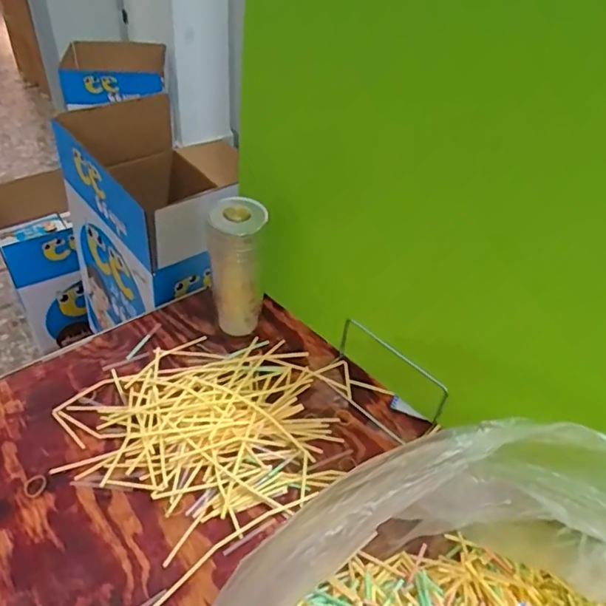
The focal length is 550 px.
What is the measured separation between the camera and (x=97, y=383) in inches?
25.91

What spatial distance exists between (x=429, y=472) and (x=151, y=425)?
325 millimetres

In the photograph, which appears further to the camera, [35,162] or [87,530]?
[35,162]

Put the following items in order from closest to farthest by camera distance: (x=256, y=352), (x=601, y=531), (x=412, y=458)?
(x=412, y=458), (x=601, y=531), (x=256, y=352)

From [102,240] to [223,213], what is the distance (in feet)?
1.264

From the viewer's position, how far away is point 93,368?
0.679 metres

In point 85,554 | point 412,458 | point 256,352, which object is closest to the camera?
point 412,458

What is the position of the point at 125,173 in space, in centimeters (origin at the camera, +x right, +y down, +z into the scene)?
(-32.1, -23.4, 99.7)

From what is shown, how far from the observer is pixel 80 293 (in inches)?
46.63

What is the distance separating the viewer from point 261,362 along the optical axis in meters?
0.681

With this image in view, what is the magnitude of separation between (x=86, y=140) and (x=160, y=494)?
23.88 inches

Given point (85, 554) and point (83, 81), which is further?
point (83, 81)

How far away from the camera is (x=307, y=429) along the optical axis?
0.634 metres

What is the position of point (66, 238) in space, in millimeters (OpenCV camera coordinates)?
(-460, -126, 1077)

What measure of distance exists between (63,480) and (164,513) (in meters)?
0.115

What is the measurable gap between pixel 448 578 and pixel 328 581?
11.1 cm

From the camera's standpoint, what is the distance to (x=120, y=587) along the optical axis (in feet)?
1.666

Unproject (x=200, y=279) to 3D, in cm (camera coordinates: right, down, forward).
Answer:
(-15.3, -3.5, 82.6)

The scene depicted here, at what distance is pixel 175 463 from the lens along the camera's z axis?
23.22 inches

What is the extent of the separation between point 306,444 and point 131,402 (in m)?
0.207

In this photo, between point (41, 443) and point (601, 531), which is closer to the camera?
point (601, 531)

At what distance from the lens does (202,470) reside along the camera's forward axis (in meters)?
0.587

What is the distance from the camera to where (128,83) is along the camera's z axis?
4.994ft
